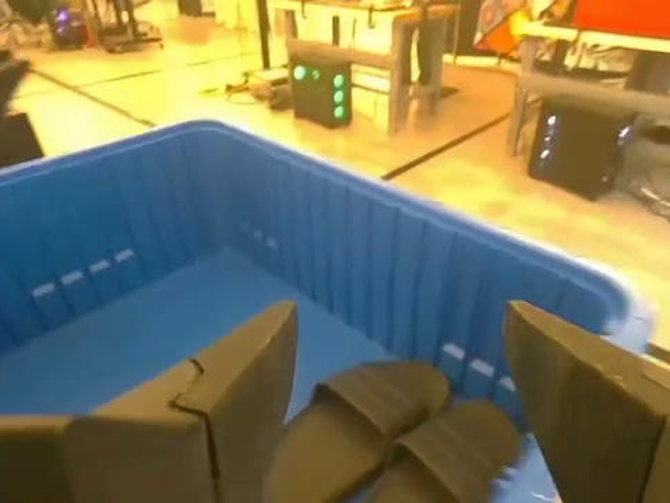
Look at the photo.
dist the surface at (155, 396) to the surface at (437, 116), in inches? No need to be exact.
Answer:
160in
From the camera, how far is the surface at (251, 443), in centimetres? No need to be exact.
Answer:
8cm
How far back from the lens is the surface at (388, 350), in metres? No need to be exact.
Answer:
0.51m
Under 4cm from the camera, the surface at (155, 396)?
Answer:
no
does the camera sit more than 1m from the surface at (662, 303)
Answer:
yes
